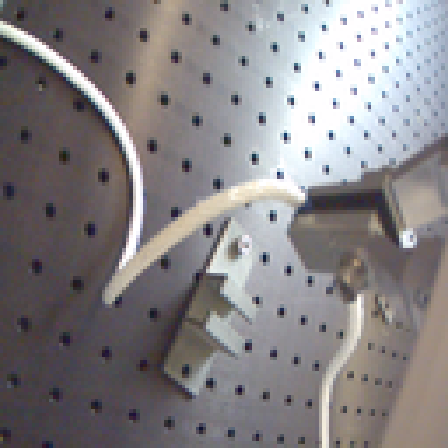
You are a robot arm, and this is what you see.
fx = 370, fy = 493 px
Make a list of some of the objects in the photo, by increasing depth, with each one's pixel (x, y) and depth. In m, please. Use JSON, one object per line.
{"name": "white cable", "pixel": [75, 78], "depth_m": 0.190}
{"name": "gray metal bracket", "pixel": [204, 330], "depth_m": 0.210}

